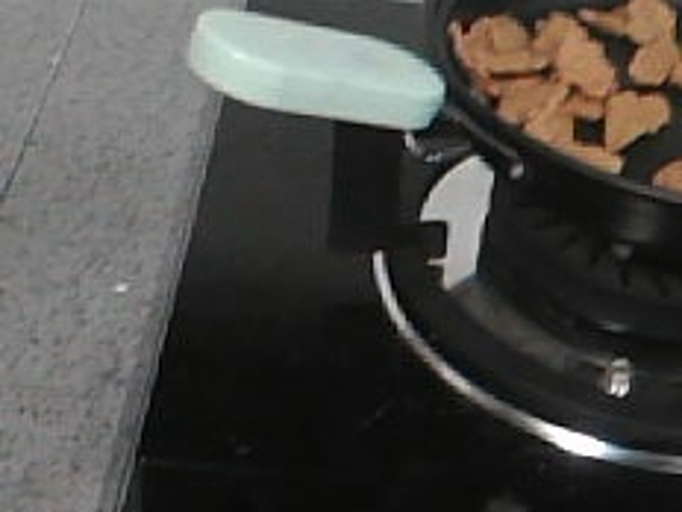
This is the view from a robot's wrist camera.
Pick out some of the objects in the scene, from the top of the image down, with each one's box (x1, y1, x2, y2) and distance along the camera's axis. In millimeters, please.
1. brown food piece: [450, 15, 547, 88], 423 mm
2. brown food piece: [553, 32, 617, 97], 418 mm
3. brown food piece: [488, 77, 570, 127], 400 mm
4. brown food piece: [603, 91, 673, 153], 408 mm

